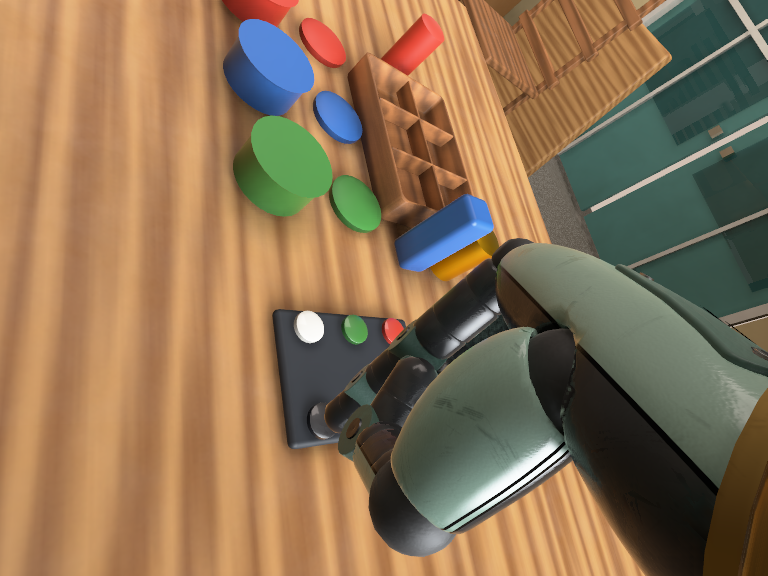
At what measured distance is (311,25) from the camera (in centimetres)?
67.2

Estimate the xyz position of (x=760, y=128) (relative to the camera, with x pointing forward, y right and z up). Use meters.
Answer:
(3.085, 2.507, 1.062)

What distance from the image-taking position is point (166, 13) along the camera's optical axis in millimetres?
508

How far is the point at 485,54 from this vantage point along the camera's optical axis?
1860 millimetres

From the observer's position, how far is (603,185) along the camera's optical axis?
3796 mm

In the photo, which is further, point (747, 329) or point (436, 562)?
point (747, 329)

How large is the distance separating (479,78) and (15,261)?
105.1 cm

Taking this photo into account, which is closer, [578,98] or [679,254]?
[578,98]

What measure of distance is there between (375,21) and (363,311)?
0.608 m

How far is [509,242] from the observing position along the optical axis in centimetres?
12.1

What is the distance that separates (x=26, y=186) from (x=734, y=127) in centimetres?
404.2

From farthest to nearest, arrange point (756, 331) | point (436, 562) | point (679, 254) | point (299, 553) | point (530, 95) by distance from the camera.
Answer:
1. point (679, 254)
2. point (756, 331)
3. point (530, 95)
4. point (436, 562)
5. point (299, 553)

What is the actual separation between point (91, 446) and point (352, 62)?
0.649 metres

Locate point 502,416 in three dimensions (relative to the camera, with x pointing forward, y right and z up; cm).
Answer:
(7.4, 1.9, -2.1)

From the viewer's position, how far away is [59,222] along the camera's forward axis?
0.350 meters

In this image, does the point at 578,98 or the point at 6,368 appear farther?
the point at 578,98

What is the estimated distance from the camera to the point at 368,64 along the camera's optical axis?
0.670m

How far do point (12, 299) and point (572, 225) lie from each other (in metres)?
3.921

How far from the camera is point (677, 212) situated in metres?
3.387

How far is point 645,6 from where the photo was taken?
1803 millimetres

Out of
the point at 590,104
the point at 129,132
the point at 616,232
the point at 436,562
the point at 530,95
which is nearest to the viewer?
the point at 129,132

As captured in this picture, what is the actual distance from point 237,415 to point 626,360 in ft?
1.212

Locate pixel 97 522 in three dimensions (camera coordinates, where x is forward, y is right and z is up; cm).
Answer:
(29.6, -18.3, -15.0)
